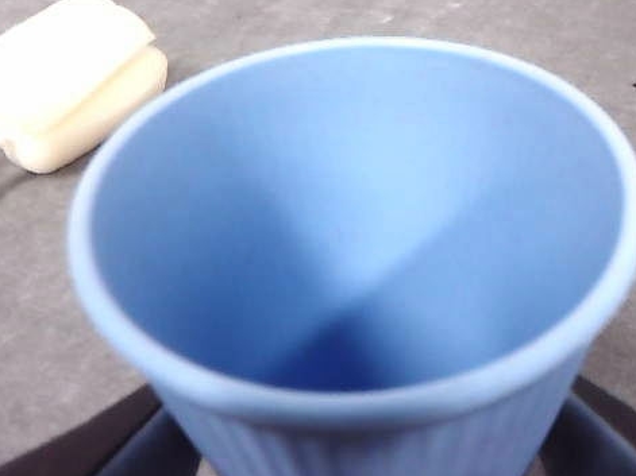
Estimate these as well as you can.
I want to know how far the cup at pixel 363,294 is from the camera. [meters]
0.137
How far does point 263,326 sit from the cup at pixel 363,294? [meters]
0.023
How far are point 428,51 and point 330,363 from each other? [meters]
0.077
